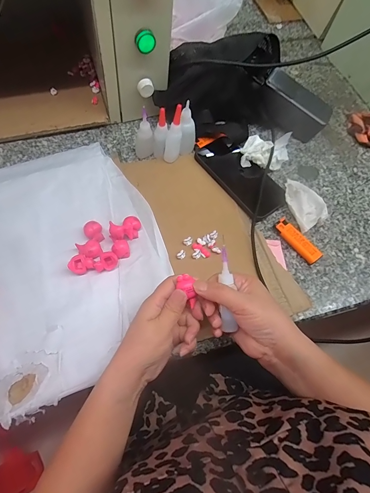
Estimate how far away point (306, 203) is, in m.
0.452
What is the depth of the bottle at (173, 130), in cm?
46.7
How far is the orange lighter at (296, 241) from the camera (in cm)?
44.0
